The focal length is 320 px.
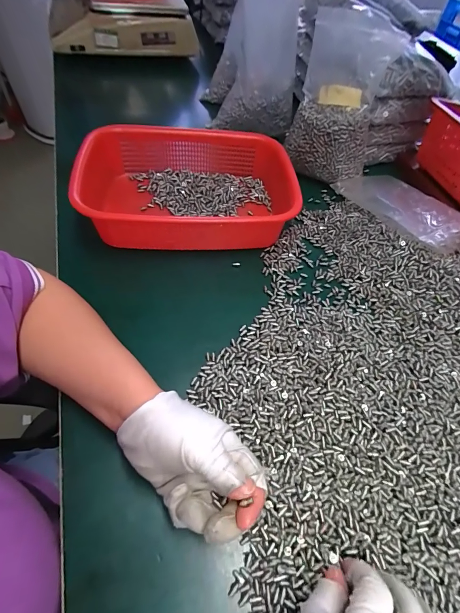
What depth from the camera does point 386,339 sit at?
38.4 centimetres

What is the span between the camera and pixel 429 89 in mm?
536

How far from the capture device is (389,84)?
0.495 meters

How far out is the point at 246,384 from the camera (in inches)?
13.34

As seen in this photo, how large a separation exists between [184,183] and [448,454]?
18.93 inches

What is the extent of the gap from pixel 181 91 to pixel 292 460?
87.7 cm

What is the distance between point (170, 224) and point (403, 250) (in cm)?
31.5

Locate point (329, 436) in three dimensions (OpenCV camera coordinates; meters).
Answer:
(0.095, 0.124, 0.305)

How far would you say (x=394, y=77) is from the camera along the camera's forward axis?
0.493 meters

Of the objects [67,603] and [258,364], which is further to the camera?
[258,364]

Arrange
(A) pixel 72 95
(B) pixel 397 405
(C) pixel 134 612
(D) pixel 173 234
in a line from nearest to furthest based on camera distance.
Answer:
1. (C) pixel 134 612
2. (B) pixel 397 405
3. (D) pixel 173 234
4. (A) pixel 72 95

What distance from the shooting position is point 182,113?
791 millimetres

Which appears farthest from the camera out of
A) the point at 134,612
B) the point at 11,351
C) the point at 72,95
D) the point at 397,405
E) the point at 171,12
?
the point at 72,95

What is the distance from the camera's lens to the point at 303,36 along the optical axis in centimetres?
66.7

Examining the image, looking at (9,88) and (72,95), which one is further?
(9,88)

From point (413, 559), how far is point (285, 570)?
107 millimetres

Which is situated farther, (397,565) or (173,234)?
(173,234)

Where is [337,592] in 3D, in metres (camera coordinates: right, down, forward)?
(0.077, 0.201, 0.225)

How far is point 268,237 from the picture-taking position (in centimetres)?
43.7

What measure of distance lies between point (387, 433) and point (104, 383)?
0.870ft

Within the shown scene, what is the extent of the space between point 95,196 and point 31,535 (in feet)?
1.278

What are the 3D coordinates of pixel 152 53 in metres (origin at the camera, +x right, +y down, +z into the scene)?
(-0.174, -0.575, 0.747)

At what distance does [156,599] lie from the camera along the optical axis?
24.3 centimetres
